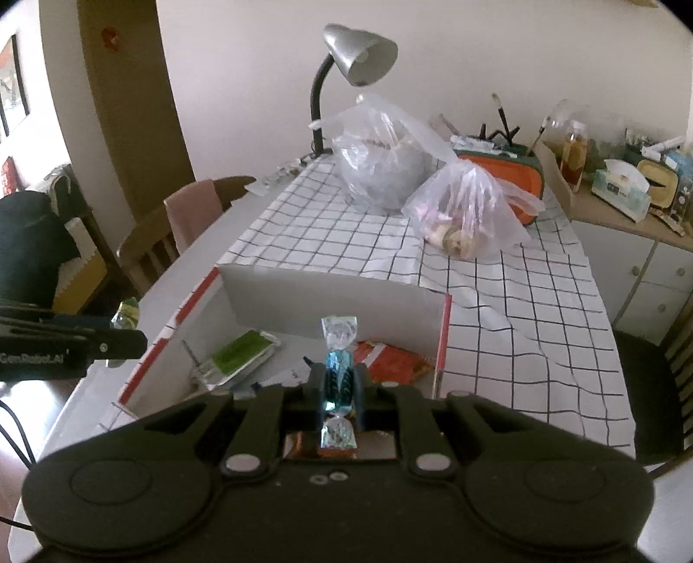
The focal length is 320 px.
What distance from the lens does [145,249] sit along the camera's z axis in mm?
732

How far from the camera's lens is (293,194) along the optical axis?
72.4cm

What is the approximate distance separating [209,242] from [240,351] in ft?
1.144

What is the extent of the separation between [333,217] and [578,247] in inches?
20.05

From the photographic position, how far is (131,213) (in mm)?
1881

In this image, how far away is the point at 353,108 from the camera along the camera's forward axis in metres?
0.587

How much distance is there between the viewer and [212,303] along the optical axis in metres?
0.377

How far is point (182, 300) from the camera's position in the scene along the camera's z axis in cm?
50.6

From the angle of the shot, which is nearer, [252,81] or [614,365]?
[614,365]

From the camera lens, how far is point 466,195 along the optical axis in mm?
463

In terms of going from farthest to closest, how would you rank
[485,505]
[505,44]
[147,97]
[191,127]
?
[147,97] → [191,127] → [505,44] → [485,505]

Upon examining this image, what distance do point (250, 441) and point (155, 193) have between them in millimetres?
2570

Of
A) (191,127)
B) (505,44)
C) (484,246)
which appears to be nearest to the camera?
(484,246)

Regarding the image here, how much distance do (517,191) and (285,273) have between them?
386mm

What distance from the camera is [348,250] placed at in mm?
564

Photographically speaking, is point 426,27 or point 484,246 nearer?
point 484,246

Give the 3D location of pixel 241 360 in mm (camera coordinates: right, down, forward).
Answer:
(-118, 77, 366)

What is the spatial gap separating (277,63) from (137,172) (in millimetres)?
1638

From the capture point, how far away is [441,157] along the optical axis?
1.500 ft

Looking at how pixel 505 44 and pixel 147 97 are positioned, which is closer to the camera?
pixel 505 44

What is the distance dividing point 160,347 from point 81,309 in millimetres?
1754

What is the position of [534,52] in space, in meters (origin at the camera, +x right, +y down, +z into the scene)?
(0.529, -0.662, 0.571)

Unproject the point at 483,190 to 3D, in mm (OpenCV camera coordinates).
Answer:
(217, -159, 439)
